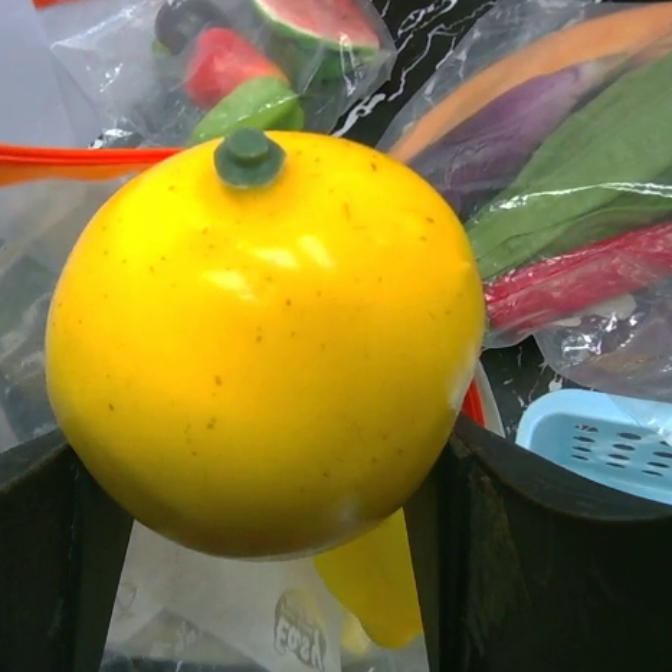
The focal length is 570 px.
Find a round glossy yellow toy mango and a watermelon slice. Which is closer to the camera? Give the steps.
Round glossy yellow toy mango: at (261, 327), depth ≈ 7.5 cm
Watermelon slice: at (310, 6), depth ≈ 40.9 cm
Depths: 7.5 < 40.9
Closer: round glossy yellow toy mango
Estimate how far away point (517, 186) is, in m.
0.288
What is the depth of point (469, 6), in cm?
42.0
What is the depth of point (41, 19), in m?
0.467
